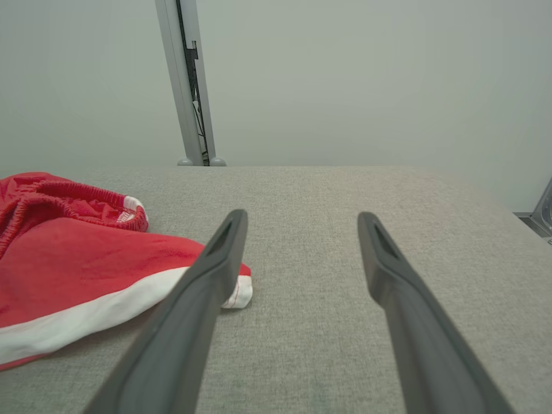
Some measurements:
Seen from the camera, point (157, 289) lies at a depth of 18 centimeters.
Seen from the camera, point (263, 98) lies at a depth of 63 centimeters.
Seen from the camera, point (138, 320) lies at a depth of 20 centimeters.
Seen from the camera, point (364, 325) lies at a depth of 19 centimeters.
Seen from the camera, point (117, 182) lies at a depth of 36 centimeters.
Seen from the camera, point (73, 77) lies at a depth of 61 centimeters.
